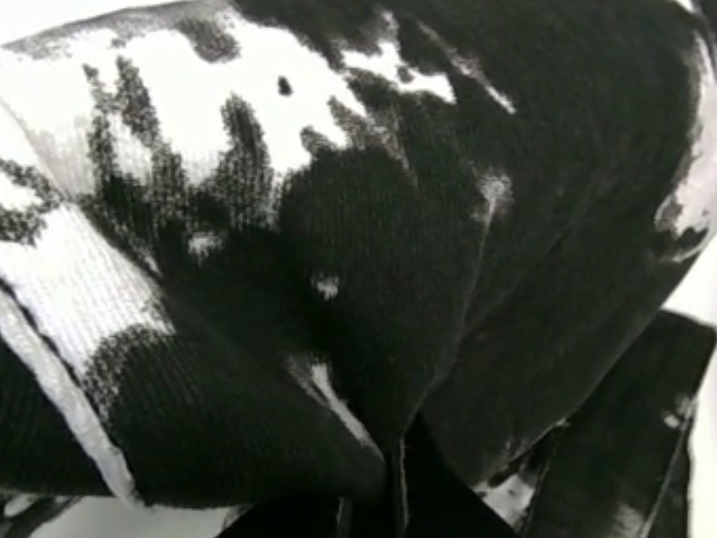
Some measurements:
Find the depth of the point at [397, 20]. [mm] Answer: 129
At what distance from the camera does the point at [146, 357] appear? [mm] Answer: 87
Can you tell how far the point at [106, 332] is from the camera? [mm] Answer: 87
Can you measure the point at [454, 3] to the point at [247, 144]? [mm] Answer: 53
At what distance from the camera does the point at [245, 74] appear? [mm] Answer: 108
